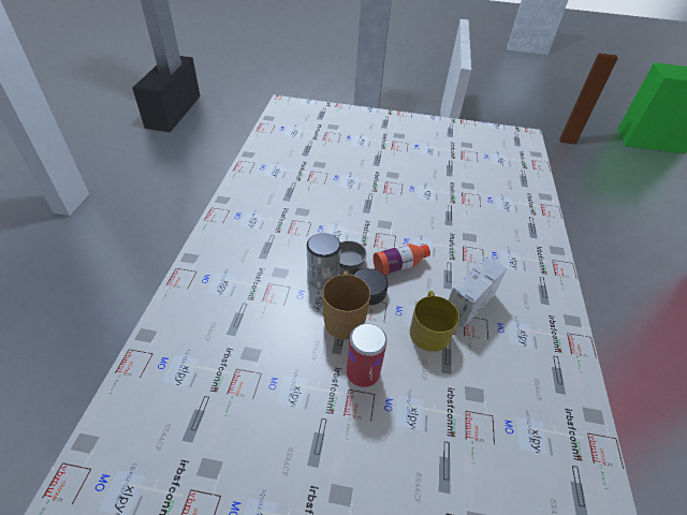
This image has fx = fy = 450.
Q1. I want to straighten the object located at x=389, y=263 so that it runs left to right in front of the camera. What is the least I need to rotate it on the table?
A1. around 22°

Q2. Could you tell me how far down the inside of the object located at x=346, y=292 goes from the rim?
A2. around 0.10 m

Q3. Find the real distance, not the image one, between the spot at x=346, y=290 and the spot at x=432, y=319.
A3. around 0.20 m

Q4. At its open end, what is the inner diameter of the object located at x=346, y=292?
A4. around 0.09 m

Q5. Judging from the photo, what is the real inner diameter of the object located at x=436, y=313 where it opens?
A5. around 0.09 m

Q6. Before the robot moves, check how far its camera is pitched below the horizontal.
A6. around 47°

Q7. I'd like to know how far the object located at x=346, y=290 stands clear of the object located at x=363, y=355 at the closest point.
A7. around 0.04 m

